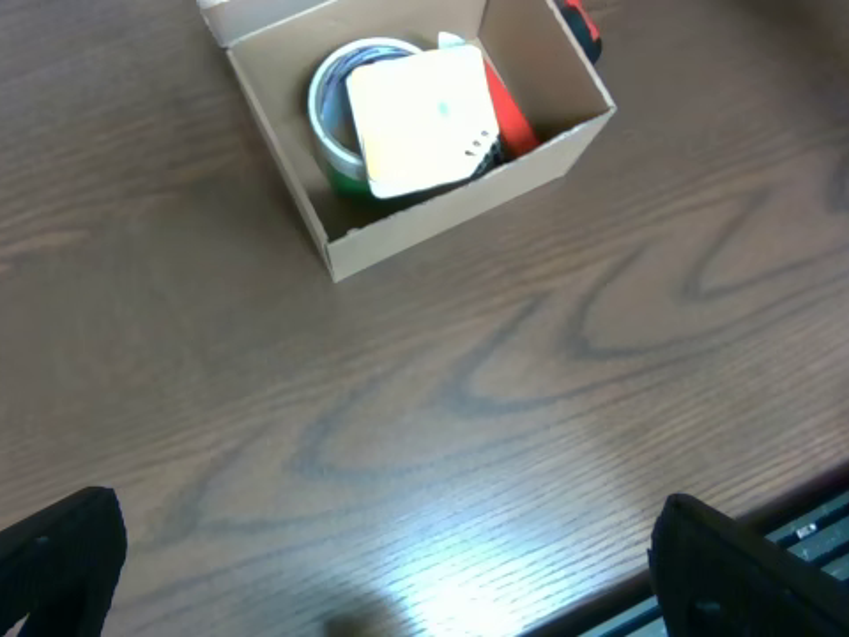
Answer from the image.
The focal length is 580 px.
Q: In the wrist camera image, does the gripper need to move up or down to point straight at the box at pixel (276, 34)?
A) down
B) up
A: B) up
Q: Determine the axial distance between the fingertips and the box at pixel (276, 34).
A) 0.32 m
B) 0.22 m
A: A) 0.32 m
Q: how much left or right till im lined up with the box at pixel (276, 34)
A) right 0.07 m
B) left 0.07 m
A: B) left 0.07 m
